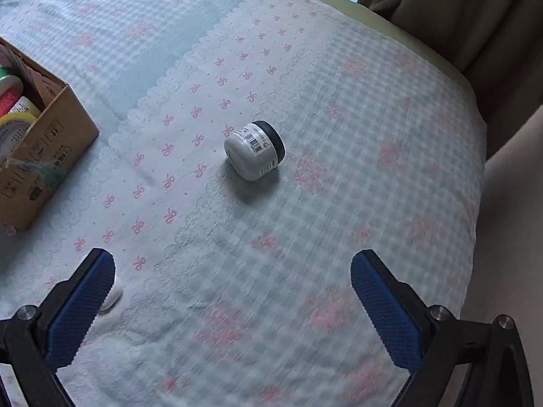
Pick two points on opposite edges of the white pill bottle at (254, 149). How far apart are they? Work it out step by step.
True size ≈ 5.3 cm
Opposite edges: (242, 128), (268, 172)
Size in pixels = sqrt((268 - 242)^2 + (172 - 128)^2) = 51 px
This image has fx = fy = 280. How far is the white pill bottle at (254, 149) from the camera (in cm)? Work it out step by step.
Distance = focal length * true size / size in pixels = 280 * 5.3 / 51 = 29.1 cm
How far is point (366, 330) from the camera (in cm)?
24.1
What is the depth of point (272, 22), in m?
0.432
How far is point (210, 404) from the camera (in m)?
0.210
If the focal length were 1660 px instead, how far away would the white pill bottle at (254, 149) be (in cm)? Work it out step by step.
Distance = focal length * true size / size in pixels = 1660 * 5.3 / 51 = 172.5 cm
